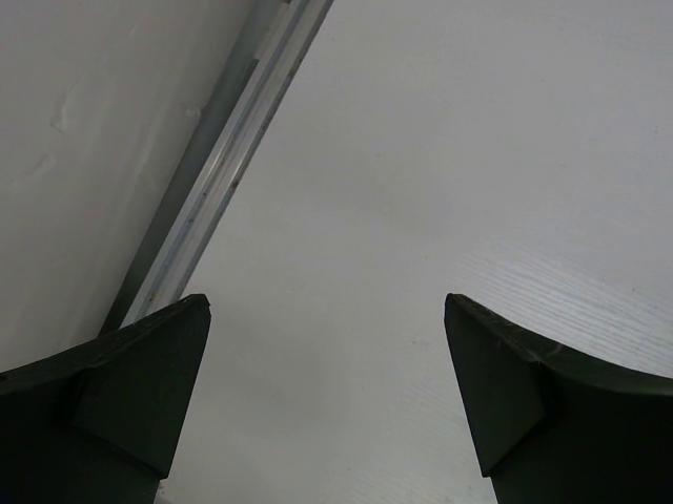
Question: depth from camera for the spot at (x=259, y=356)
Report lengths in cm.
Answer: Somewhere near 34.9 centimetres.

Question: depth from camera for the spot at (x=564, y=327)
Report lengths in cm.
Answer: Somewhere near 32.8 centimetres.

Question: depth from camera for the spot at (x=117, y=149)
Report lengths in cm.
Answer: Somewhere near 34.3 centimetres.

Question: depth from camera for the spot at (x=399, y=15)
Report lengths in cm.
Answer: Somewhere near 37.8 centimetres.

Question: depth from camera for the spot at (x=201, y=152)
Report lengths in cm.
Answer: Somewhere near 43.6 centimetres.

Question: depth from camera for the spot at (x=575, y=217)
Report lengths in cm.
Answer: Somewhere near 33.8 centimetres.

